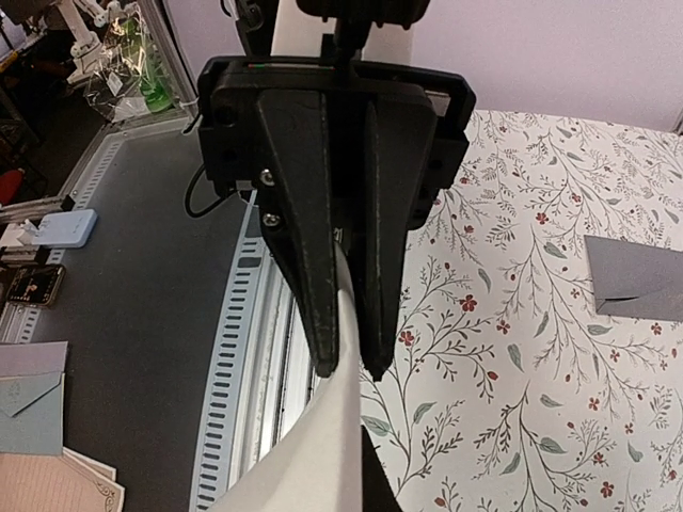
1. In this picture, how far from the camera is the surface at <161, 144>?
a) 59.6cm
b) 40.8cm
a)
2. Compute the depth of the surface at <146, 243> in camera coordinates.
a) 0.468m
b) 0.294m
a)
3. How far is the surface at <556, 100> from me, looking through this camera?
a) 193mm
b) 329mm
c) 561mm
c)
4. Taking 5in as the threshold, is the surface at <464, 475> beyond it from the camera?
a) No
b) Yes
b)
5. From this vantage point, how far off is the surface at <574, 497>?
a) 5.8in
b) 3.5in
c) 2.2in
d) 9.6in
d)
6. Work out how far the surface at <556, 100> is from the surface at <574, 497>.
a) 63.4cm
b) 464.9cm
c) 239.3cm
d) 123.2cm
a)
